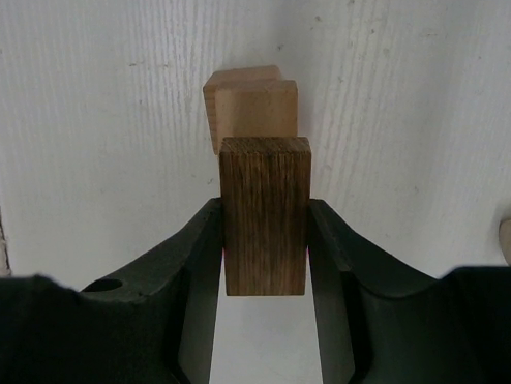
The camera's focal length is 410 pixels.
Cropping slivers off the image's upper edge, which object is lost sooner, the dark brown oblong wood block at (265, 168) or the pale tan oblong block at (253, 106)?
the pale tan oblong block
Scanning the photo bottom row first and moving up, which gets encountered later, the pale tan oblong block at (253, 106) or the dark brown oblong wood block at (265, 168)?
the pale tan oblong block
